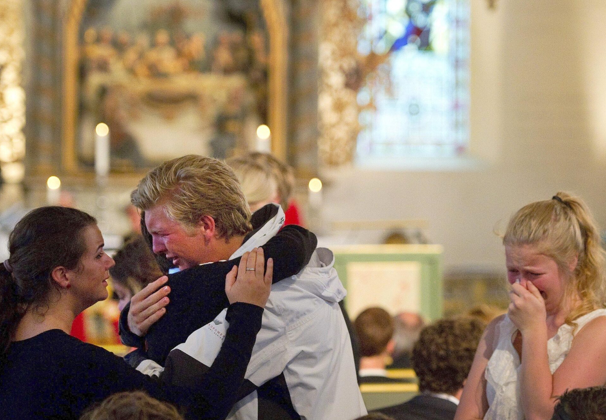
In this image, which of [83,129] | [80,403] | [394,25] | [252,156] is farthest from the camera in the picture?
[394,25]

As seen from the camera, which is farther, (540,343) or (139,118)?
(139,118)

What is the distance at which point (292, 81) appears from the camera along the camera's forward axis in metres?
21.2

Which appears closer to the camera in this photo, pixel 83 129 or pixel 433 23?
pixel 83 129

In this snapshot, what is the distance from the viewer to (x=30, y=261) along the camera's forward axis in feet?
14.3

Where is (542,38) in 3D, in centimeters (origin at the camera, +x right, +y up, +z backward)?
(298, 212, -2439)

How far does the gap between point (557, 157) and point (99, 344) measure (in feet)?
34.4

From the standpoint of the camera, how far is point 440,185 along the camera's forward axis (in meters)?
23.9

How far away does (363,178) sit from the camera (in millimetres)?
23491

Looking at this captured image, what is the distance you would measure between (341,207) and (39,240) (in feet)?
62.3

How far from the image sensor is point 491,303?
22767mm

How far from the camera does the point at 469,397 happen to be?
16.2 ft

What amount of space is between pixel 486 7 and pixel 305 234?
20.3m

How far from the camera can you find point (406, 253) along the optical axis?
1594 cm

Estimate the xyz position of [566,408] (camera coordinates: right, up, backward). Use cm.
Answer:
(52, -39, -392)

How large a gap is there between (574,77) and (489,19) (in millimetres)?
1275

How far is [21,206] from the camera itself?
20154mm

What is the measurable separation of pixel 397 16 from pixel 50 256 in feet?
65.5

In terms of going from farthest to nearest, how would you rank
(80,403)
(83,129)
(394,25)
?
(394,25) → (83,129) → (80,403)

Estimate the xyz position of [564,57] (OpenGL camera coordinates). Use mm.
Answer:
(3252, 1895, -24411)

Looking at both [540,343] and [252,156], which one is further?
[252,156]

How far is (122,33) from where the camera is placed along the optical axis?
20.8m

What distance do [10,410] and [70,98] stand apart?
1624 cm
